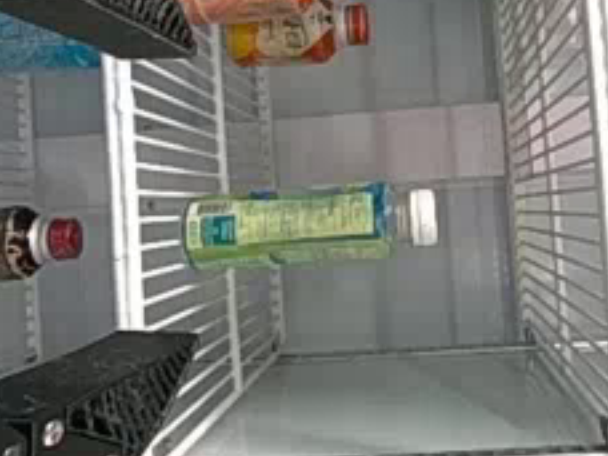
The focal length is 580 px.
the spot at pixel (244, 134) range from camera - 679 mm
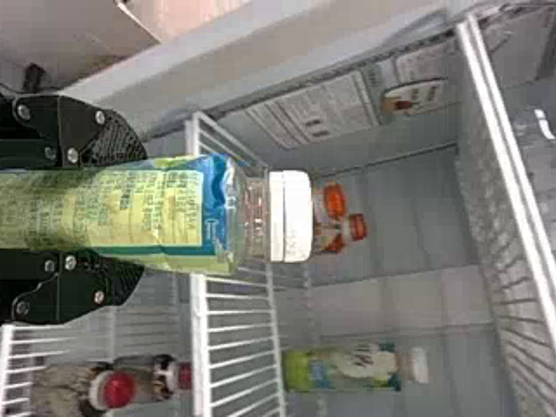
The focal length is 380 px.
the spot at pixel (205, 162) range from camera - 150 mm
